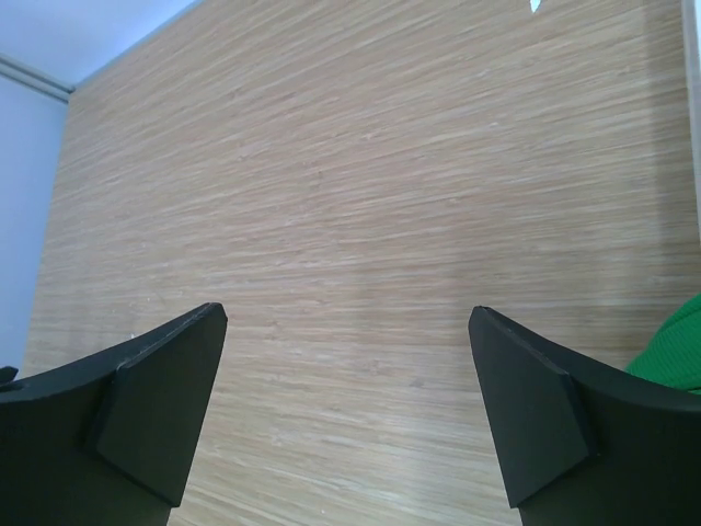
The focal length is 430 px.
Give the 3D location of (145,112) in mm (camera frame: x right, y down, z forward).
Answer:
(-286, -208, 589)

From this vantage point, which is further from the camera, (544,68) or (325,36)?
(325,36)

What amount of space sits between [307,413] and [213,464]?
124 mm

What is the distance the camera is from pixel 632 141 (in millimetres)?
238

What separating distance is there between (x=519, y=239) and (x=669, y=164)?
85mm

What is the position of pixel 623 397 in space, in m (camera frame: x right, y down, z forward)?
(0.045, 0.022, 0.070)

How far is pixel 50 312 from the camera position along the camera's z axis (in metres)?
0.654

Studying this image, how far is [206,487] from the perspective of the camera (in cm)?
38.7

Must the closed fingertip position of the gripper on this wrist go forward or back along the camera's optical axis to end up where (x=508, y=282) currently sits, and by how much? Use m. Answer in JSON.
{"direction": "forward", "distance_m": 0.115}

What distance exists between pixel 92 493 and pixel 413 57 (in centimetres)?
34.4

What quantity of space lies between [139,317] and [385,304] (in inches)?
13.25

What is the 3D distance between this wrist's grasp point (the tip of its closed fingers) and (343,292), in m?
0.187

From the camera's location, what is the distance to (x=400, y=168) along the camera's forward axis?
0.326 m

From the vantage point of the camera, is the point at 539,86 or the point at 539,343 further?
the point at 539,86

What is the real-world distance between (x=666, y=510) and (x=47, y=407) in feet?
0.304

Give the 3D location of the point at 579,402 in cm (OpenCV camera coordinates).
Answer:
(4.2, 2.6, 7.8)

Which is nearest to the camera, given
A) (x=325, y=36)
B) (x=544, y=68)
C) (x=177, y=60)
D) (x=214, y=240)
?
(x=544, y=68)

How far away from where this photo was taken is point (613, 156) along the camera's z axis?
0.793ft

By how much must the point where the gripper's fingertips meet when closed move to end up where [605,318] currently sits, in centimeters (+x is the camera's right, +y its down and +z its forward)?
(14.0, 1.2, 8.1)

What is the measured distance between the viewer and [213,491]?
0.382m

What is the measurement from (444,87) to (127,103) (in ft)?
1.695

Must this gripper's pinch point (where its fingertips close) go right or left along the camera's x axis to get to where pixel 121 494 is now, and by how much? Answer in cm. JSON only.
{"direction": "left", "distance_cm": 4.4}

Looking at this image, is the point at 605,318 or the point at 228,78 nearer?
the point at 605,318

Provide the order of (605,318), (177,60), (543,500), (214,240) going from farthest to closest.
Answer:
(177,60) > (214,240) > (605,318) > (543,500)

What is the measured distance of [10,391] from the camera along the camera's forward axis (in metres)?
0.070

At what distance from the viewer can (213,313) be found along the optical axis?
0.138 meters

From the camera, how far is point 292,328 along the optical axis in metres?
0.360
